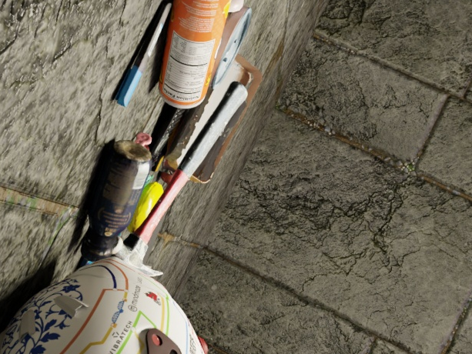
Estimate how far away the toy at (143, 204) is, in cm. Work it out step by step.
Endpoints: (159, 182), (127, 229)
Real size ~ 9.1 cm
Apparent size = sqrt((159 - 127)**2 + (229 - 182)**2) = 57 px
Focal length ~ 710 px
Depth = focal length * real size / apparent size = 710 * 9.1 / 57 = 113.4 cm
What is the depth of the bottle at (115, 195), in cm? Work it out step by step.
Endpoints: (133, 140), (88, 263)
Real size ~ 15.9 cm
Apparent size = sqrt((133 - 88)**2 + (263 - 140)**2) = 131 px
Depth = focal length * real size / apparent size = 710 * 15.9 / 131 = 86.2 cm
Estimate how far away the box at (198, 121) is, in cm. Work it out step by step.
Endpoints: (253, 65), (192, 180)
Real size ~ 20.5 cm
Apparent size = sqrt((253 - 192)**2 + (180 - 65)**2) = 130 px
Depth = focal length * real size / apparent size = 710 * 20.5 / 130 = 112.0 cm
